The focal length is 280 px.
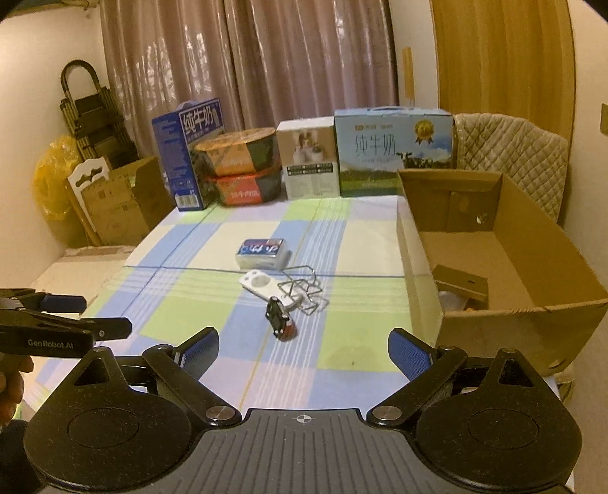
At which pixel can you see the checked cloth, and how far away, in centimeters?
(228, 315), 41.1 centimeters

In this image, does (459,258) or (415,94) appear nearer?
(459,258)

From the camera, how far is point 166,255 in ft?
1.873

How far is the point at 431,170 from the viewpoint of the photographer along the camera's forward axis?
1.422ft

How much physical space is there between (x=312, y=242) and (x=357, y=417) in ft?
1.597

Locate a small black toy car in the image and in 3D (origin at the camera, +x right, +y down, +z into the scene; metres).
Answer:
(280,317), at (-0.032, 0.071, 0.364)

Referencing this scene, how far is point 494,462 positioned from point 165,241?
700mm

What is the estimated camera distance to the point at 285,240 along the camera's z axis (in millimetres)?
553

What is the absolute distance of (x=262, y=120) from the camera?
145.3cm

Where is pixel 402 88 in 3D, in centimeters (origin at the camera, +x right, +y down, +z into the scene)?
(46.7, -83.1, 110.8)

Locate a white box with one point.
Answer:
(309, 162)

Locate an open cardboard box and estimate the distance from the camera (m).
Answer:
[505, 258], 0.412 m

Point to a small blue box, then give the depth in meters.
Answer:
(262,252), 0.480 meters

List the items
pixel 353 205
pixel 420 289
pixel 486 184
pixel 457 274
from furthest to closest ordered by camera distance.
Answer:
pixel 353 205, pixel 486 184, pixel 457 274, pixel 420 289

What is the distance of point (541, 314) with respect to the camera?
0.579ft

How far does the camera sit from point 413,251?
327 mm

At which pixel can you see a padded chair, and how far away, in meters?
[513,152], 0.584 meters

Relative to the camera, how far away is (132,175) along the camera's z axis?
107.8cm

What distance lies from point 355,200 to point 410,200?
0.191 metres

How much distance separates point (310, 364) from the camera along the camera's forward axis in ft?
1.074

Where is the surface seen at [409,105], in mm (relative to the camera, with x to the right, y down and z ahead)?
(411, -617, 934)

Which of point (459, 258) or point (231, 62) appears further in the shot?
point (231, 62)

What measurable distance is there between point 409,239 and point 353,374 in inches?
7.11
